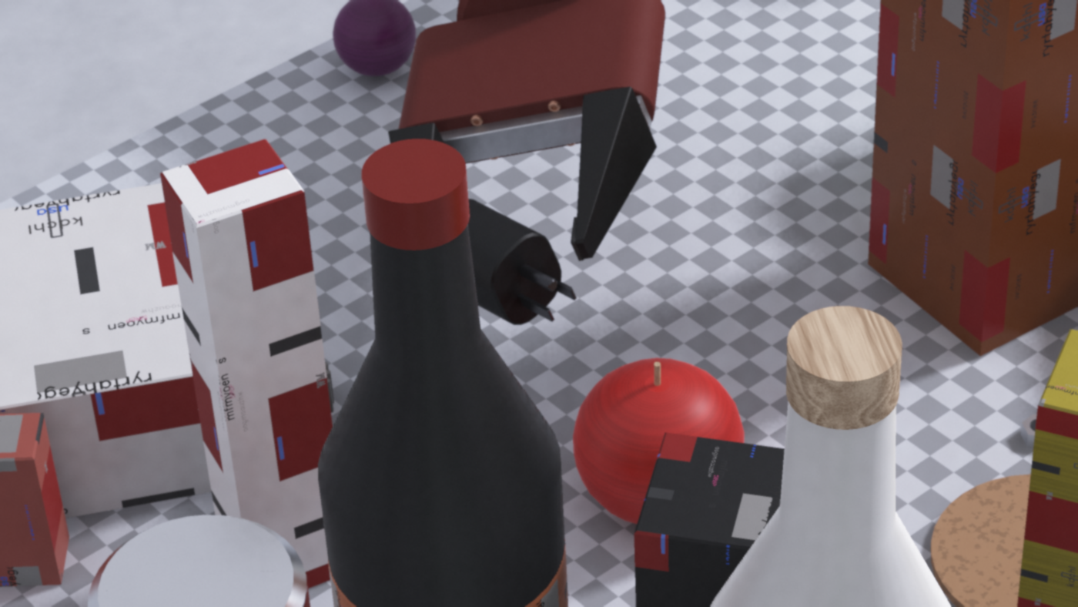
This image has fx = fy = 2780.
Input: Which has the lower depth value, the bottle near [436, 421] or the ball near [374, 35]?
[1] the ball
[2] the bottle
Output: [2]
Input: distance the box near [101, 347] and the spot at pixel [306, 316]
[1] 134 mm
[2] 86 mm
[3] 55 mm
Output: [1]
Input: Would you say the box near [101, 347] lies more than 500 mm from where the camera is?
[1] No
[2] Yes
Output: [2]
